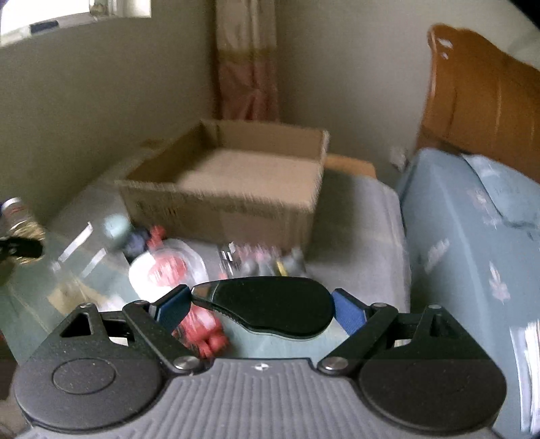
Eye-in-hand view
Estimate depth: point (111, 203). 37.6 cm
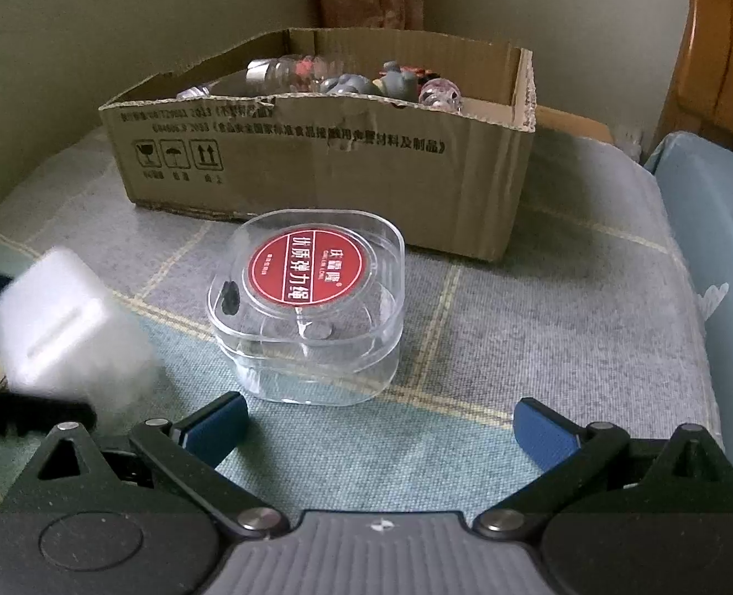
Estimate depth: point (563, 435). 9.6 cm
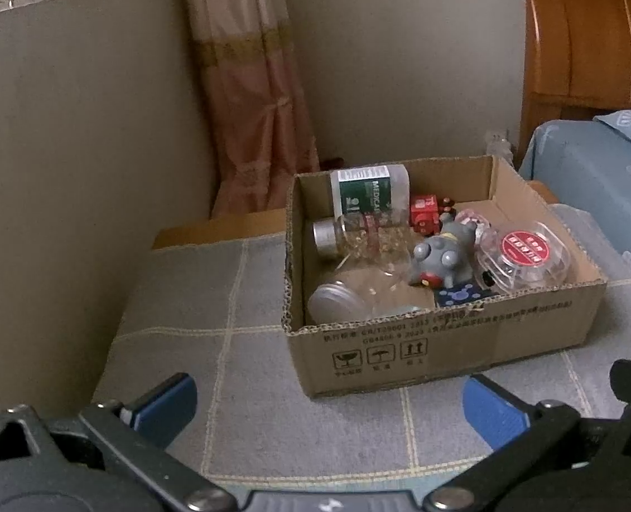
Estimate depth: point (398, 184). 43.0 cm
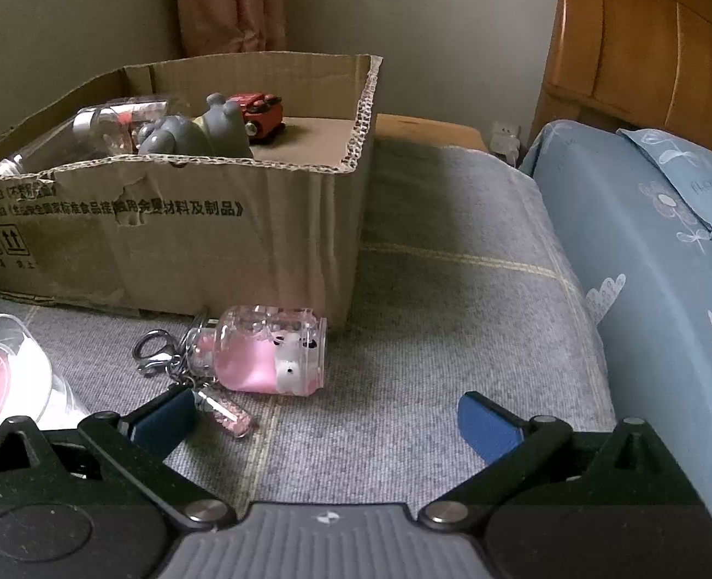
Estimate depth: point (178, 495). 5.6 cm
